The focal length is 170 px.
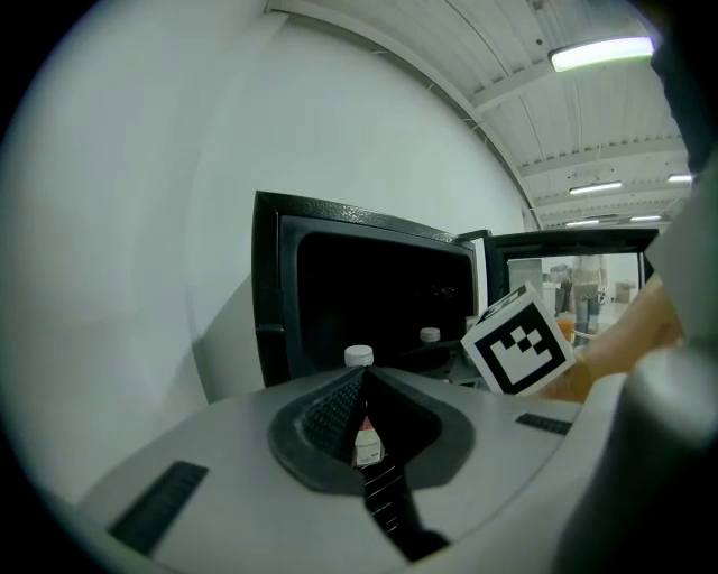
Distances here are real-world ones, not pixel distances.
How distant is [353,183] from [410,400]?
653mm

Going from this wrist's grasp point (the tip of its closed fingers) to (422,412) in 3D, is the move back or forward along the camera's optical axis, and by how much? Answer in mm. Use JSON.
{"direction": "back", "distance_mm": 52}

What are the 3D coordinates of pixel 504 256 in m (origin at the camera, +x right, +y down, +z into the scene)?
(0.259, -0.050, 0.253)

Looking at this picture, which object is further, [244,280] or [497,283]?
[244,280]

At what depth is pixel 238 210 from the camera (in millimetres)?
375

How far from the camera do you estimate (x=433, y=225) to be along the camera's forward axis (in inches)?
31.48

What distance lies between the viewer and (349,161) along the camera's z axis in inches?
21.87

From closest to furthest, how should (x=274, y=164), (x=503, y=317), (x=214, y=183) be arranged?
1. (x=503, y=317)
2. (x=214, y=183)
3. (x=274, y=164)

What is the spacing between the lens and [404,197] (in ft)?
2.284

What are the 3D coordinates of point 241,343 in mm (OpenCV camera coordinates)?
(-317, 160, 382)

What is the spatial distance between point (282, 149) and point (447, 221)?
863 millimetres

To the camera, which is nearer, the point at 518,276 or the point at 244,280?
the point at 518,276

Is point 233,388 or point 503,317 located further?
point 233,388

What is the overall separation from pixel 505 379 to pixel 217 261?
0.550 metres

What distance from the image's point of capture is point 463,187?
3.382 feet

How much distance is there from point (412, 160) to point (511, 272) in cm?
77.6

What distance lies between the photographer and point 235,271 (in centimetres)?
37.8

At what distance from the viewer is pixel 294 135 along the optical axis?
1.452 ft

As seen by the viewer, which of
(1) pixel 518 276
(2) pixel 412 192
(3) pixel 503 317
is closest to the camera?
(3) pixel 503 317

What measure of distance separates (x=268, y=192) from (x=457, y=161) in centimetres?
146.3

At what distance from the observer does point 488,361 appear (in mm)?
97

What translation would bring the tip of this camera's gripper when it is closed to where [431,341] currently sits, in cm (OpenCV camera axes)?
(12.8, 5.9, 19.7)

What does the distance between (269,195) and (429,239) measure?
20.1 centimetres

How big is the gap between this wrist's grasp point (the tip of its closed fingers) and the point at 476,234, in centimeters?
30.8

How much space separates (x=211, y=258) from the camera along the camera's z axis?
13.56 inches

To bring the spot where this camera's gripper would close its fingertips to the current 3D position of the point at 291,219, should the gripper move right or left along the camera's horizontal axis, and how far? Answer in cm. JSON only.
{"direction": "left", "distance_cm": 6.6}

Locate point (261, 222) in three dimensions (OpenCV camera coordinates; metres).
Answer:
(-0.078, -0.048, 0.117)
